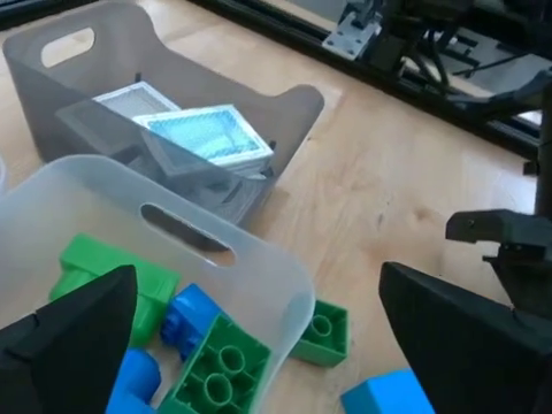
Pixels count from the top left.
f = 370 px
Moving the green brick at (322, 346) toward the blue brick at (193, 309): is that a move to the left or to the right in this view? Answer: Left.
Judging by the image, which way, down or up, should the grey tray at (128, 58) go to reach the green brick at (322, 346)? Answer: Down.
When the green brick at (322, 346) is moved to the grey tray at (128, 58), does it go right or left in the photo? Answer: Left.
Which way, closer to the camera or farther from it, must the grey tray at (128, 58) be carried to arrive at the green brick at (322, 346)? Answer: Closer.
